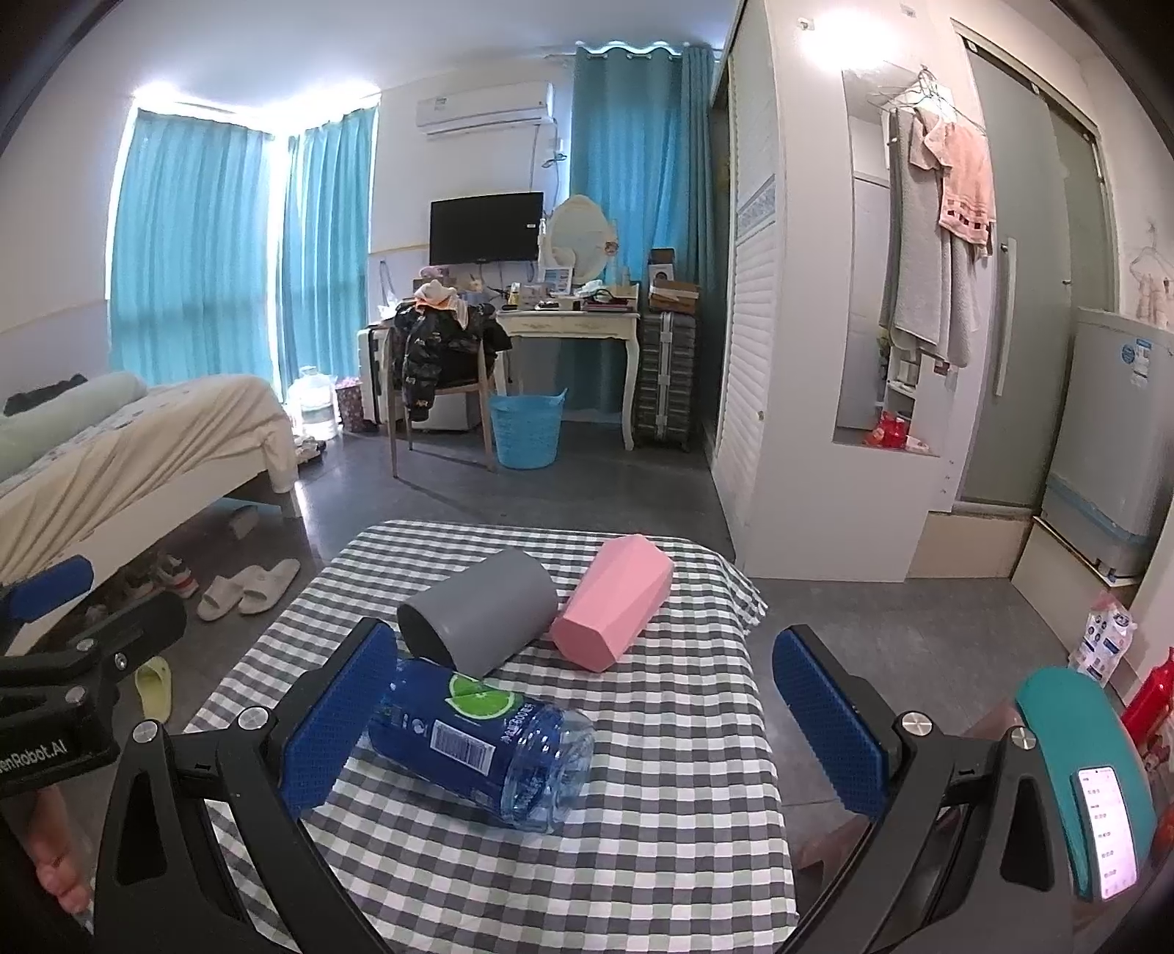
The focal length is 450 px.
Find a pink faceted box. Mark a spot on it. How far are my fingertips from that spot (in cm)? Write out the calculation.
Where the fingertips would meet: at (591, 617), depth ≈ 12.9 cm
Pink faceted box: at (625, 584), depth ≈ 31.4 cm
Ahead = object depth - fingertip depth = 31.4 - 12.9 = 18.5 cm
Right of the fingertips ≈ 2.6 cm
Down from the fingertips ≈ 2.8 cm
Straight-line distance = √(ahead² + right² + down²) = √(18.5² + 2.6² + 2.8²) = 18.9 cm
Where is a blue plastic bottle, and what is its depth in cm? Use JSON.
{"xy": [511, 753], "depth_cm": 17.5}
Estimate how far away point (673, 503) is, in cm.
175.1
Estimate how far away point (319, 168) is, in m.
2.342
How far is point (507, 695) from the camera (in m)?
0.208
